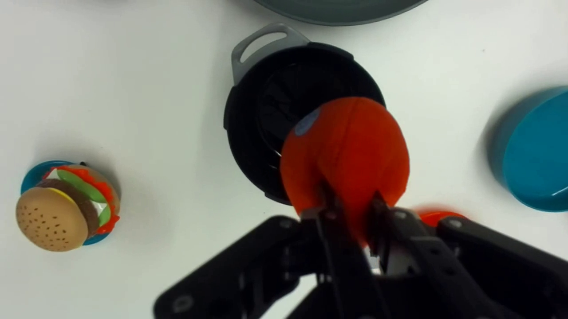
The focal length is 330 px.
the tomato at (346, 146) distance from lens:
152mm
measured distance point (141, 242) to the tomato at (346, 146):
302mm
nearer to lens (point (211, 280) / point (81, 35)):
Point (211, 280)
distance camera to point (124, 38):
294mm
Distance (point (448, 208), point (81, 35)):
393mm
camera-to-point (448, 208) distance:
340mm
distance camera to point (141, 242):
365mm
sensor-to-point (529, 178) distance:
321mm
